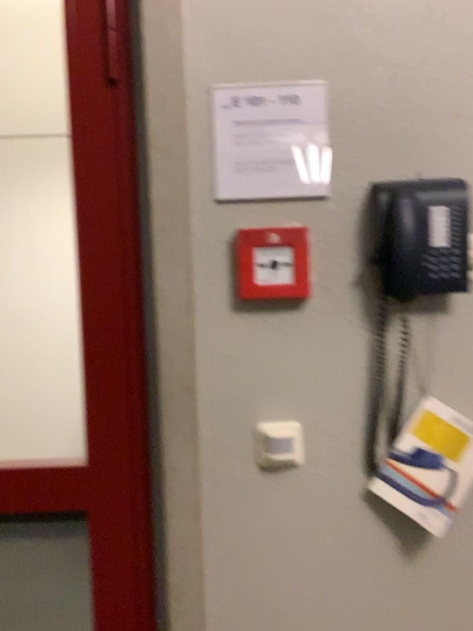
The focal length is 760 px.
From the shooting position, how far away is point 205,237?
4.72 feet

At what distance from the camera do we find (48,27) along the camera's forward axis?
4059 millimetres

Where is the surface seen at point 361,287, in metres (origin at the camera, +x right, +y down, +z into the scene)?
(0.24, -0.05, 1.45)

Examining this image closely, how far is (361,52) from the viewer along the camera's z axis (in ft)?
4.62

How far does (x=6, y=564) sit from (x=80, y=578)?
454 mm

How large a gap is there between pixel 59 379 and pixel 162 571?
2949mm

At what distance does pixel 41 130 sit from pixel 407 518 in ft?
10.8

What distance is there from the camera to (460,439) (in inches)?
56.3

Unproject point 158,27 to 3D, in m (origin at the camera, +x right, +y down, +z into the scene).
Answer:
(-0.14, -0.53, 1.39)

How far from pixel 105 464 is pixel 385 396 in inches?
22.6

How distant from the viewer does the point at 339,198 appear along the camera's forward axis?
143 cm

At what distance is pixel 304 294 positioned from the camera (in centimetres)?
144

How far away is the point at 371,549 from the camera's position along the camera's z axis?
1.50 meters

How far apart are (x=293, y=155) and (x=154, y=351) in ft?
1.48

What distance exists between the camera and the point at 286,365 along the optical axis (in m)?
1.47

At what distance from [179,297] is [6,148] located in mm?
3057

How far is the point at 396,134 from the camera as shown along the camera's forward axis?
1.43 meters

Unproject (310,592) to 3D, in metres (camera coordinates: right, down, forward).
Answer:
(0.15, 0.54, 1.51)
